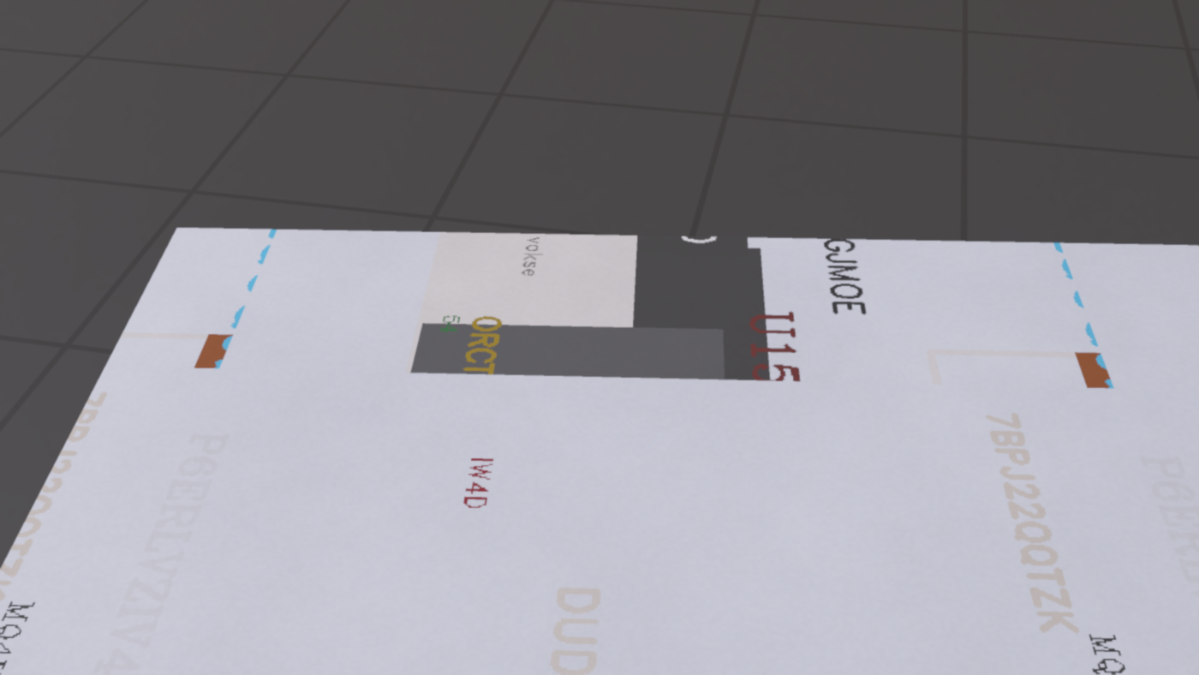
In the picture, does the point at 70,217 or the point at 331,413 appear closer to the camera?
the point at 331,413

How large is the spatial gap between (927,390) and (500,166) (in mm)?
116

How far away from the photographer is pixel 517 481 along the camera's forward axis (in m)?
0.200

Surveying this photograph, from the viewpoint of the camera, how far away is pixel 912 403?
8.35 inches

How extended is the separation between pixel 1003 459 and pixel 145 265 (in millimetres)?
163

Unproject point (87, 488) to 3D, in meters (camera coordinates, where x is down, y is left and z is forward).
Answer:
(0.022, 0.074, 0.200)

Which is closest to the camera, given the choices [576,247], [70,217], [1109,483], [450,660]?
[450,660]

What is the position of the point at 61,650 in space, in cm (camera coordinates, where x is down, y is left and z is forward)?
(4.0, 6.9, 17.7)

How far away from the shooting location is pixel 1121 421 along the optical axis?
208 mm

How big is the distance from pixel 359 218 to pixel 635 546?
0.116m

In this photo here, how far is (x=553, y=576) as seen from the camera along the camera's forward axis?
185 millimetres

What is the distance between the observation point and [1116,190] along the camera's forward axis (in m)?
0.283

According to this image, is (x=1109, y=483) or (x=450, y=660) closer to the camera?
(x=450, y=660)

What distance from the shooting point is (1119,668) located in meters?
0.172

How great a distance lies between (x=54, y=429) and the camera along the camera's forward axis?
0.754 ft

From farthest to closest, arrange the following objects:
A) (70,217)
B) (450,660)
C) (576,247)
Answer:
(70,217), (576,247), (450,660)

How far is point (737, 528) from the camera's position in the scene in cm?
19.2

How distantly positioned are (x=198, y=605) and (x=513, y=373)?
0.201ft

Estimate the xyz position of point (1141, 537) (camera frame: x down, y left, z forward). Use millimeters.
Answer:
(27, -74, 190)

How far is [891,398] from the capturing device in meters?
0.213

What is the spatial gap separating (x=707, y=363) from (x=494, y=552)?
51mm
